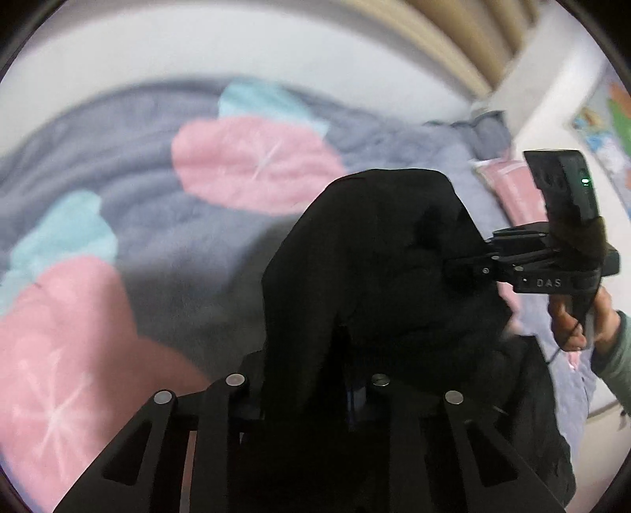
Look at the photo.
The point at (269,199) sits 26 centimetres from the camera.
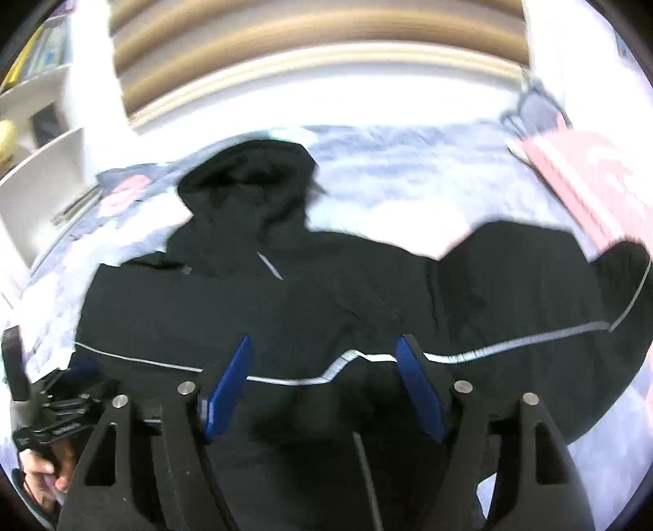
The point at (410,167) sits 48 centimetres from the camera.
